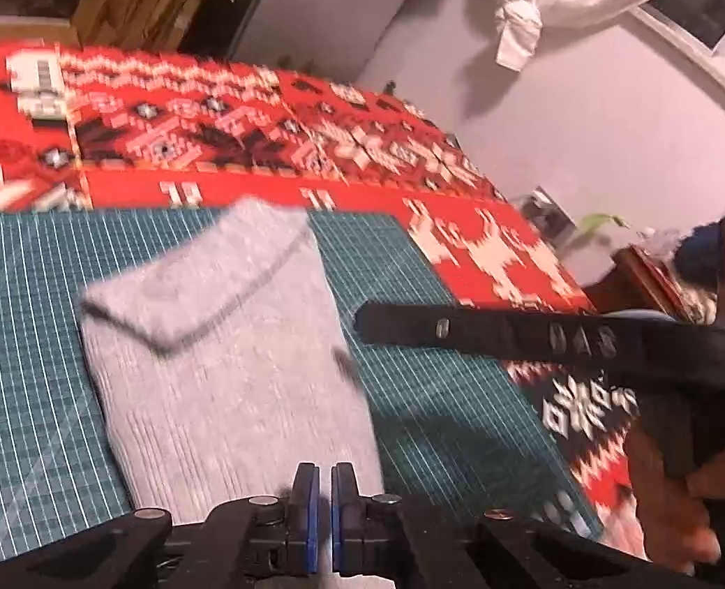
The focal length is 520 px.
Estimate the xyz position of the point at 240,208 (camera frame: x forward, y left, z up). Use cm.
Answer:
(26.1, 6.2, 4.5)

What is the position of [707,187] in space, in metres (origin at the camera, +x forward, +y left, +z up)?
(1.068, -0.855, 0.290)

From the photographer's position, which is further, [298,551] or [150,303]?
[150,303]

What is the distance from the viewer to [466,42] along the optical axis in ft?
5.160

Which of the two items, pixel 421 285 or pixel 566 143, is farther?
pixel 566 143

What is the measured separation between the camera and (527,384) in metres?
0.376

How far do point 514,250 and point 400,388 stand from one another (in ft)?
0.969

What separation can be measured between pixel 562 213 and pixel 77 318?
1373 mm

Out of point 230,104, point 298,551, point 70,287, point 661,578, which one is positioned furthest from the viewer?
point 230,104

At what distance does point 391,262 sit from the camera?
15.23 inches

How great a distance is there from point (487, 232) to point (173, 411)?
41.4cm

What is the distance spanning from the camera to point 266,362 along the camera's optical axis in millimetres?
221

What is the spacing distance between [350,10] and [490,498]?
5.709 ft

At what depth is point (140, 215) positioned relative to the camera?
28.9 centimetres

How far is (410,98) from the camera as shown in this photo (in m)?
1.779

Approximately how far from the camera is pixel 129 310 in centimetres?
19.6

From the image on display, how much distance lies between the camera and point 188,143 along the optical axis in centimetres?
37.2
